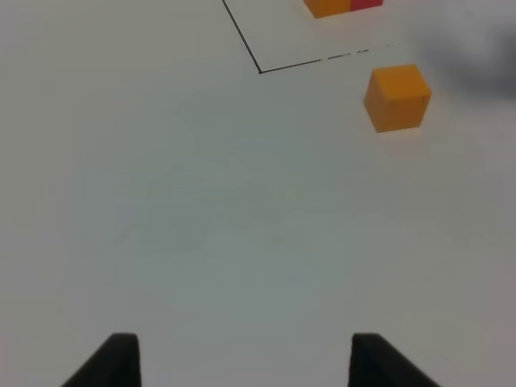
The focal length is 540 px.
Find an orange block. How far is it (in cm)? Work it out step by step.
Location: (397, 99)
Endpoints: (364, 102), (431, 93)
Size in pixels = √((431 − 364)² + (102 − 93)²) = 68 px
Actual size ≈ 5.7 cm
Distance from the camera = focal length × actual size / size in pixels = 540 × 5.7 / 68 = 45.3 cm
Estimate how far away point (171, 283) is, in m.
0.37
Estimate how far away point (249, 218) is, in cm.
40.5
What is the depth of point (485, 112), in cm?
47.2
